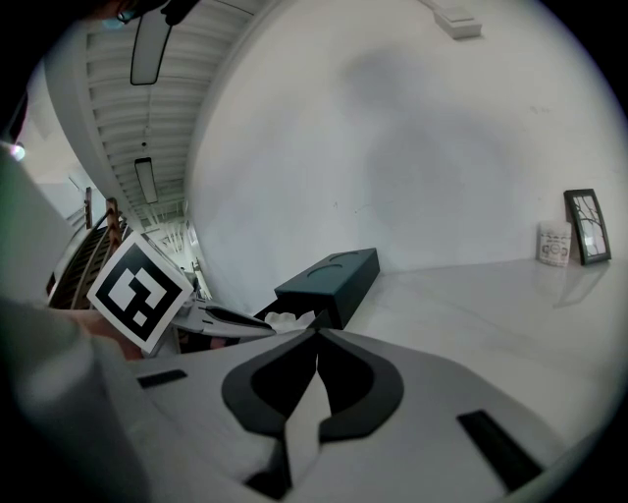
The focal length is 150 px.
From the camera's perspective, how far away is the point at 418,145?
0.779 feet

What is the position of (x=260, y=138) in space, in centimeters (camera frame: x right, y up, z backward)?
(-23.0, 48.1, -50.1)

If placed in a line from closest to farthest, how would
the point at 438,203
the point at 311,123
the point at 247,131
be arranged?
1. the point at 438,203
2. the point at 311,123
3. the point at 247,131

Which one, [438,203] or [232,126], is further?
[232,126]

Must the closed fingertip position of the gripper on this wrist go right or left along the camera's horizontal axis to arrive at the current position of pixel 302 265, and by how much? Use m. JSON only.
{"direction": "left", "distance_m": 0.046}

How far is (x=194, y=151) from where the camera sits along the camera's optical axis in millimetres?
1133

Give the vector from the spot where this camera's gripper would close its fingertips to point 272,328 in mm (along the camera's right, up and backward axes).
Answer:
(-53, -49, -79)

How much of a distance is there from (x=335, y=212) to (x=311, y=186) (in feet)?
0.381

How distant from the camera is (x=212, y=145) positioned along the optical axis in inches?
31.80

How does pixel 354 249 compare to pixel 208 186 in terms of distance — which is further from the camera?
pixel 208 186

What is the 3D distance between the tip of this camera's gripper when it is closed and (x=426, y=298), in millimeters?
237

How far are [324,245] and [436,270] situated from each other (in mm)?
324

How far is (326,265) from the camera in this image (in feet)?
1.171

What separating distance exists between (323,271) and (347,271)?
2.48 inches

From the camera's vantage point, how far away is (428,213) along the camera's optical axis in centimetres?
27.4

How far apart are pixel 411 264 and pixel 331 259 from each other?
209mm

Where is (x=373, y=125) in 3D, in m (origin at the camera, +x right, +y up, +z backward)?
(0.136, 0.306, -0.274)

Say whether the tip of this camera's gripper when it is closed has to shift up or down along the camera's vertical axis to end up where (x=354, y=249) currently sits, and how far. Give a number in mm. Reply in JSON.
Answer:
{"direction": "up", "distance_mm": 68}

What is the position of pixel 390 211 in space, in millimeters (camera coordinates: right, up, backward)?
(177, 102, -327)

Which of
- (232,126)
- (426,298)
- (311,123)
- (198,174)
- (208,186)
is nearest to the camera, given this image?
(426,298)

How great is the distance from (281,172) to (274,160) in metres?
0.064

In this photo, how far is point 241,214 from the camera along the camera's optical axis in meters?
0.766

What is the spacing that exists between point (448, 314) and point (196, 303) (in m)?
0.343

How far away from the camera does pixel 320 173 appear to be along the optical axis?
0.405 m

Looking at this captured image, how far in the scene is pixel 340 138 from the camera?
0.332m

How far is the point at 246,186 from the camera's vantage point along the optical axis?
65.5cm

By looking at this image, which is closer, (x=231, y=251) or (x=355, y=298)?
(x=355, y=298)
